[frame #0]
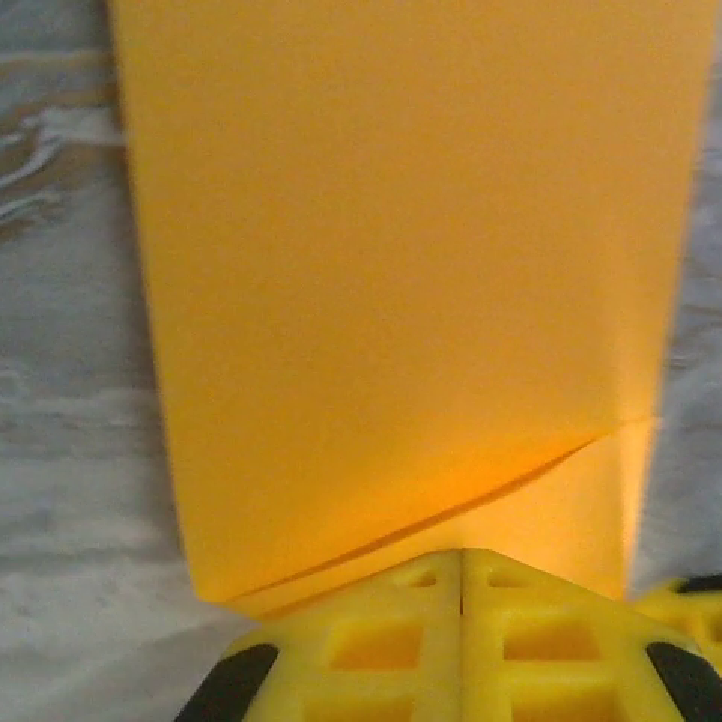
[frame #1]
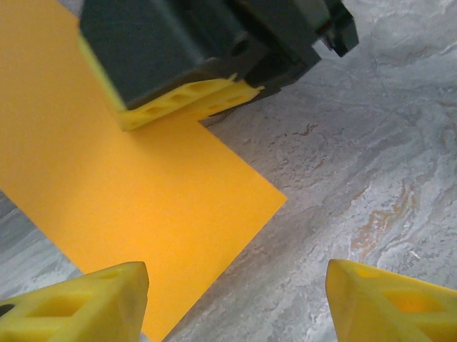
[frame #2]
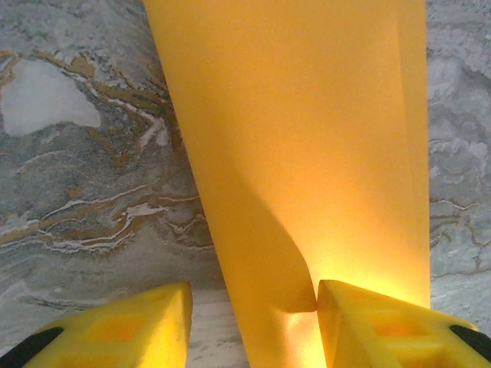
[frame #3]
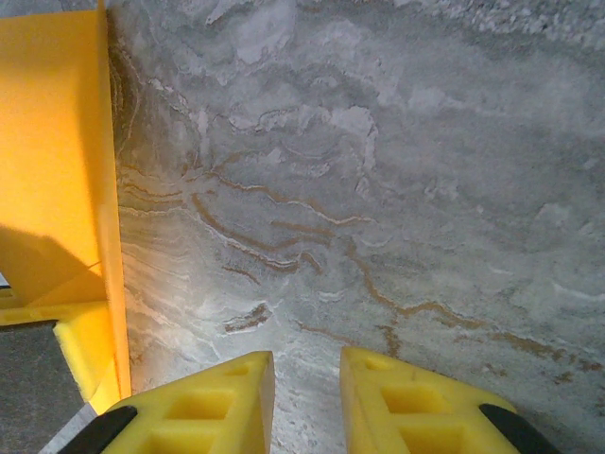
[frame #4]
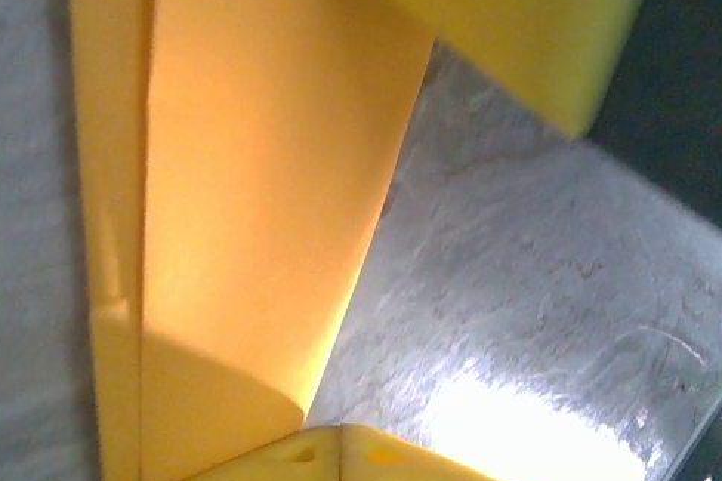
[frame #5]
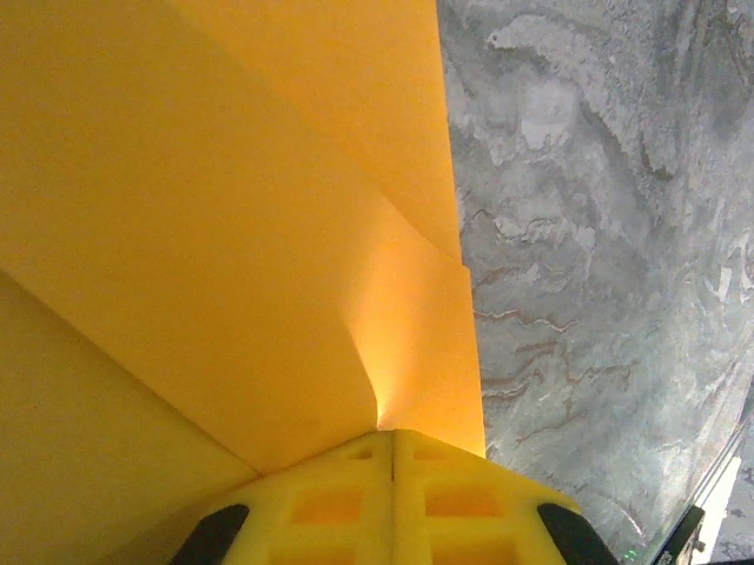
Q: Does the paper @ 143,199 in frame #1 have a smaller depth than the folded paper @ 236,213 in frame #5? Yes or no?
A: no
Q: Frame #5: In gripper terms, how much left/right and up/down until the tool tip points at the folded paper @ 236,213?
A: left by 0.8 inches; up by 2.1 inches
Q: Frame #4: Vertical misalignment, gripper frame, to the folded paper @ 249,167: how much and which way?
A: up by 1.9 inches
